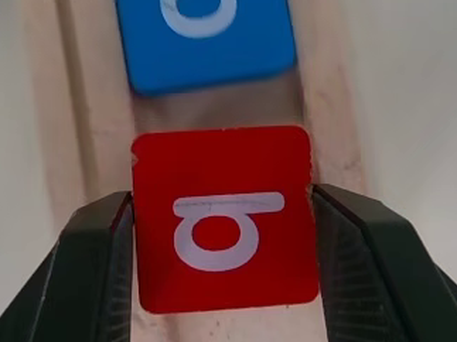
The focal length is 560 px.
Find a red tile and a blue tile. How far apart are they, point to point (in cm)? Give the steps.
Red tile: at (225, 223), depth ~ 9.6 cm
Blue tile: at (204, 16), depth ~ 10.6 cm
Gap in the image plane ~ 3.8 cm
Depth gap = 10.6 - 9.6 = 1.0 cm
Distance = sqrt(gap in the image plane**2 + depth gap**2) = sqrt(3.8**2 + 1.0**2) = 3.9 cm
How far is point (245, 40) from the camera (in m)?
0.106
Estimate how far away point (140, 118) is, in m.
0.111
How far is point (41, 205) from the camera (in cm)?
11.2
